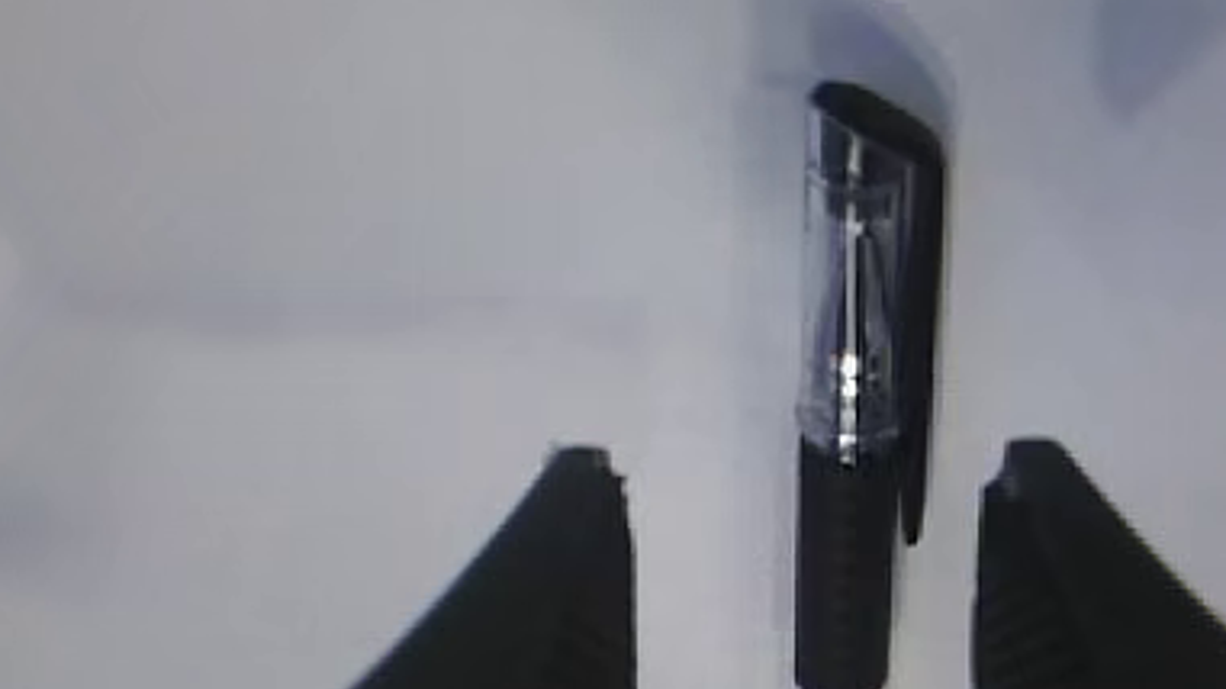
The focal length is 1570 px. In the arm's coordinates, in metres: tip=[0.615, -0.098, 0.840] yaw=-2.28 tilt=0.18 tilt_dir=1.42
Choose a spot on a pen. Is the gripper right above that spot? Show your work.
Pen: at (860, 381)
Where the gripper would land: (840, 260)
Error right in the image: about 0.003 m
Error up in the image: about -0.012 m
Image right, in the arm's axes = (cos(yaw), sin(yaw)) = (cos(-2.28), sin(-2.28)) = (-0.651, -0.759)
Image up, in the arm's axes = (-sin(yaw), cos(yaw)) = (0.759, -0.651)
Move = error right * image right + error up * image up = 0.003 * (-0.651, -0.759) + (-0.012) * (0.759, -0.651) = (-0.011, 0.006) m
New position = tip + move = (0.615, -0.098) + (-0.011, 0.006) = (0.604, -0.092) m
Distance to move = sqrt((-0.011)^2 + 0.006^2) = 0.013 m
Lined up (within 0.02 m)? 0.013 < 0.02, so yes
